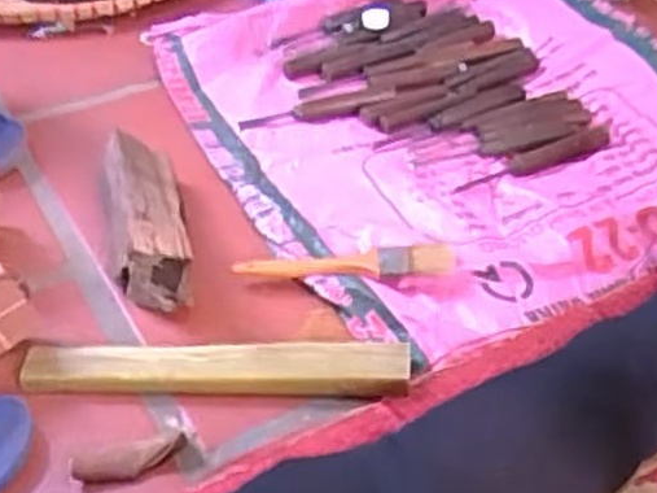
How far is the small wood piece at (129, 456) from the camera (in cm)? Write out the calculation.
Endpoints: (70, 473), (186, 442)
Real span ~ 8.2 cm
Span in pixels = sqrt((186 - 70)**2 + (473 - 442)**2) = 120 px
Focal length ~ 940 px
Distance = focal length * real span / span in pixels = 940 * 8.2 / 120 = 64.2 cm
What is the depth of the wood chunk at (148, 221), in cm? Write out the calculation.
Endpoints: (140, 140), (155, 312)
Real span ~ 14.6 cm
Span in pixels = sqrt((155 - 140)**2 + (312 - 140)**2) = 173 px
Distance = focal length * real span / span in pixels = 940 * 14.6 / 173 = 79.3 cm
